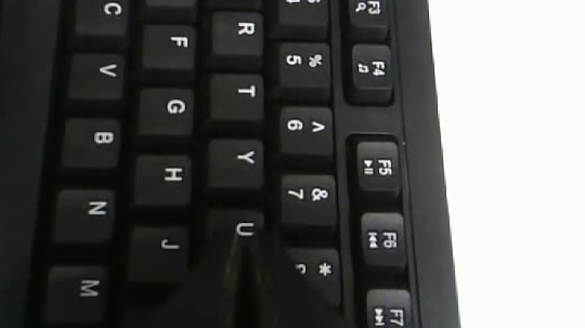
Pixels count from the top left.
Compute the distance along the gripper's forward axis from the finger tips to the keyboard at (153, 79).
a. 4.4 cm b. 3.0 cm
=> a. 4.4 cm
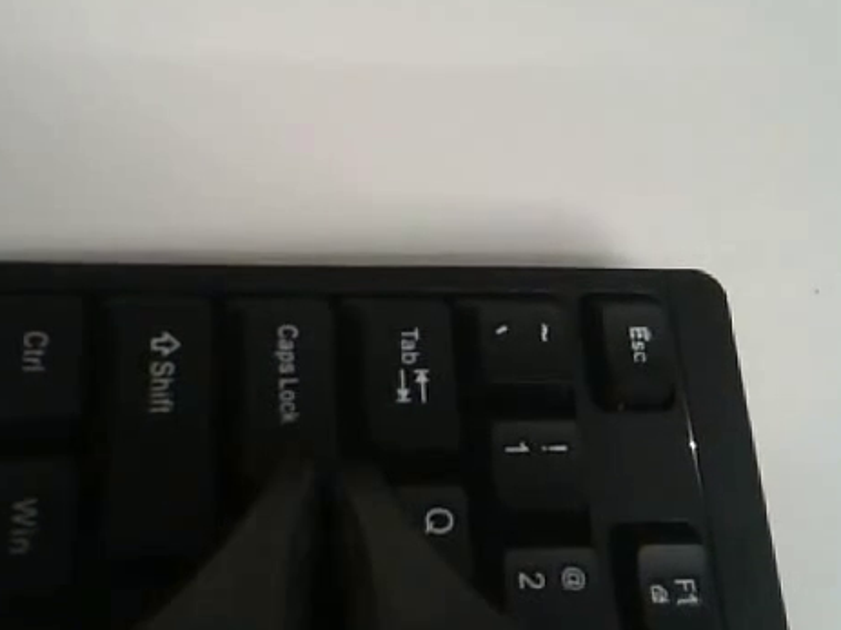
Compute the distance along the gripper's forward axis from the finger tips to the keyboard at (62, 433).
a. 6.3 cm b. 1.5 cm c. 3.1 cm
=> b. 1.5 cm
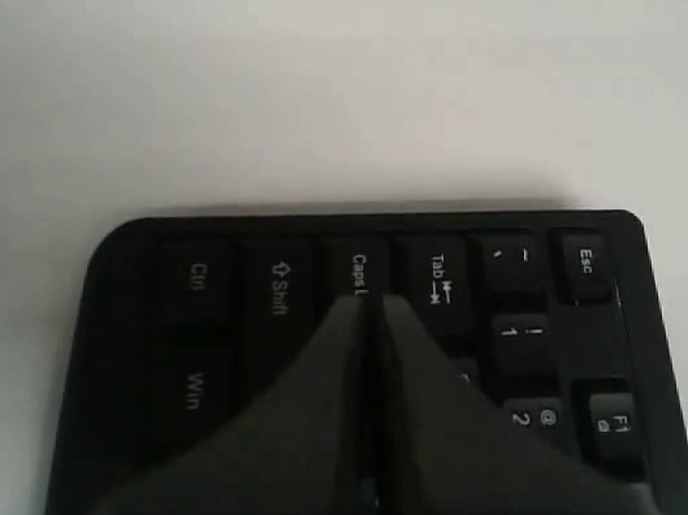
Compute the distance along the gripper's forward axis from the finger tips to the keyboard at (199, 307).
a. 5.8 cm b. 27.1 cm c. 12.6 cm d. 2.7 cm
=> d. 2.7 cm
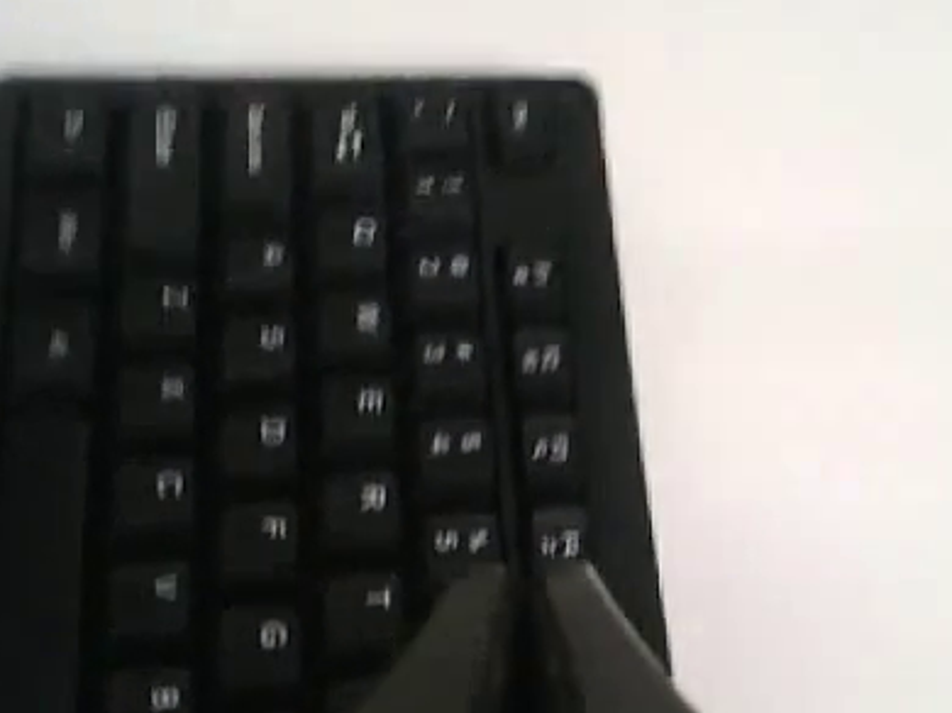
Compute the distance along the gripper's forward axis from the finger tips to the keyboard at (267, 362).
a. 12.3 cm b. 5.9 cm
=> a. 12.3 cm
